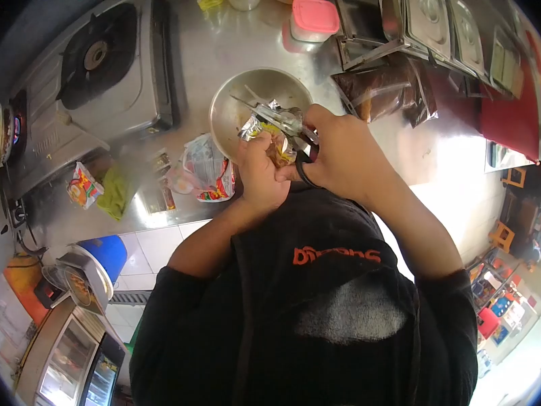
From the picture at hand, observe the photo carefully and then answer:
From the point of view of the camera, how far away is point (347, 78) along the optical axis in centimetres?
40.2

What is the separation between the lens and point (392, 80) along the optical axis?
385 mm

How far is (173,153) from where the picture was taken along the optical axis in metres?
0.429

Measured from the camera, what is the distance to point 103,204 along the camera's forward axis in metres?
0.414

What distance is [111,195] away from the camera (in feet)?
1.312

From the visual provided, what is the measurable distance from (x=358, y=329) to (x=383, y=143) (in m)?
0.581

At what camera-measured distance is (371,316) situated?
0.171 meters

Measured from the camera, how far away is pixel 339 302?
0.192 meters

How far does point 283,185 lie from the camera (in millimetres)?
286

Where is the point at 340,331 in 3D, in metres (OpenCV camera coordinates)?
(0.068, 0.125, 0.166)

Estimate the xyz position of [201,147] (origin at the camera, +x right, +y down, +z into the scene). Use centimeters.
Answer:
(-15.2, -12.1, 42.7)

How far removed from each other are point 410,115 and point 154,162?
65.8 cm

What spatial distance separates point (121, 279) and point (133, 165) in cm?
163.4

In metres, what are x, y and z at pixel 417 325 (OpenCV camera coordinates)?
(0.151, 0.125, 0.146)

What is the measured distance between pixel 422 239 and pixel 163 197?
20.12 inches

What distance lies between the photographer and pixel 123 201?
0.416 m
